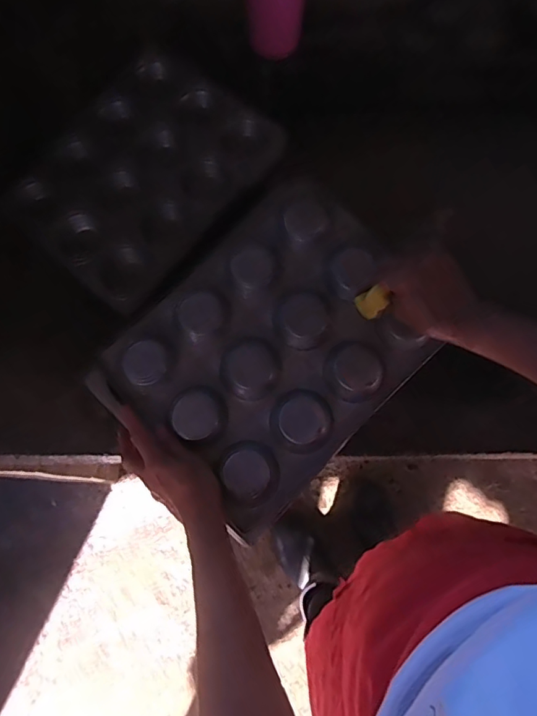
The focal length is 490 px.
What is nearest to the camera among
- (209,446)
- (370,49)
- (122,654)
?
(209,446)

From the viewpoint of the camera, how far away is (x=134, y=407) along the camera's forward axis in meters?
0.504

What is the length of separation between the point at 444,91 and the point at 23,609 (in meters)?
1.521

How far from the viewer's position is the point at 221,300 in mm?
527

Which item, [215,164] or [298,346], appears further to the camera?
[215,164]

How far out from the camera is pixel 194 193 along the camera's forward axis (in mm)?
625

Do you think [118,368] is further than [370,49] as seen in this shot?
No

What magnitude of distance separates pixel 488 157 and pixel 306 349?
501 mm

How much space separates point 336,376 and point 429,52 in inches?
21.52

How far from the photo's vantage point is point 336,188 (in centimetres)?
82.2

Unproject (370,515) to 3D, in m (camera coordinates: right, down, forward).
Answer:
(0.264, 0.407, 1.263)

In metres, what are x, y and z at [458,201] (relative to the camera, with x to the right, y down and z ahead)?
(0.313, -0.257, 0.808)

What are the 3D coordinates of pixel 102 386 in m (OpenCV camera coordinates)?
(-0.177, 0.031, 0.522)

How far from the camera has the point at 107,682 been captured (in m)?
1.195

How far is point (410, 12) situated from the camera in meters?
0.706

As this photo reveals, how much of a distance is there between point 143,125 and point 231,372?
0.375 m

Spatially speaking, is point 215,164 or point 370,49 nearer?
point 215,164

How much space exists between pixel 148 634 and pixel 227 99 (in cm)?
122.3

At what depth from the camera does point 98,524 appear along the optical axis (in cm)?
128.2

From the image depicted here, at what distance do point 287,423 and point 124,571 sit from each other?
991mm

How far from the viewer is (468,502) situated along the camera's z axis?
4.160 feet

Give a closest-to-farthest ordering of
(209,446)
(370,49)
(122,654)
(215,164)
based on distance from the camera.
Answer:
(209,446), (215,164), (370,49), (122,654)

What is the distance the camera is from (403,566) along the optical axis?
478mm
